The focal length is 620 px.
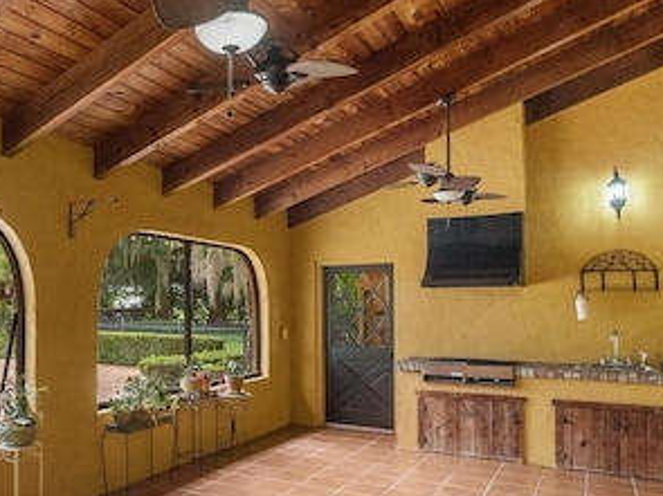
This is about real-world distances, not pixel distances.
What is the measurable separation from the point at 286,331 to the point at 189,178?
2.94m

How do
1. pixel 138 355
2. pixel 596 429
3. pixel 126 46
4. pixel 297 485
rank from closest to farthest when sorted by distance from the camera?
pixel 126 46 → pixel 297 485 → pixel 596 429 → pixel 138 355

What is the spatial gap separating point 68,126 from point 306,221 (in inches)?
156

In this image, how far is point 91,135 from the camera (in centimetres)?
454

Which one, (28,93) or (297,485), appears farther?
(297,485)

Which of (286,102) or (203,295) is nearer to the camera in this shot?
(286,102)

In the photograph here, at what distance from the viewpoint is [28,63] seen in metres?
3.46

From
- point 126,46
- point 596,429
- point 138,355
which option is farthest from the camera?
point 138,355

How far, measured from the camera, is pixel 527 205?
6.78 meters

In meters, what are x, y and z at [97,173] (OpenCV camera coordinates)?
(-1.86, -0.59, 4.71)

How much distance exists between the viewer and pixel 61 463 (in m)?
4.17

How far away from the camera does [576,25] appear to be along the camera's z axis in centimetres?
515

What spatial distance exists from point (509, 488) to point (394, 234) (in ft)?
9.86

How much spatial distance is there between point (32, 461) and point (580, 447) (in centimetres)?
487

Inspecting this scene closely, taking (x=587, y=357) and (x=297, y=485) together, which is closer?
(x=297, y=485)

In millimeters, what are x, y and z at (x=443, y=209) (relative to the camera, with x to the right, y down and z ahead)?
(1052, -362, 6998)

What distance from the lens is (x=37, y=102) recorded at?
147 inches

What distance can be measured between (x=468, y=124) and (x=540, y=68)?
0.78 meters

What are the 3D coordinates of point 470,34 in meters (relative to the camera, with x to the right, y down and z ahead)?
(0.82, -1.37, 4.56)

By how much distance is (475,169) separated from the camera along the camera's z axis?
683 cm

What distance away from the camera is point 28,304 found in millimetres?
4044

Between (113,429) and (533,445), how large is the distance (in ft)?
13.0

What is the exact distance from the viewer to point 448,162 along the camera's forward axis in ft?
20.6
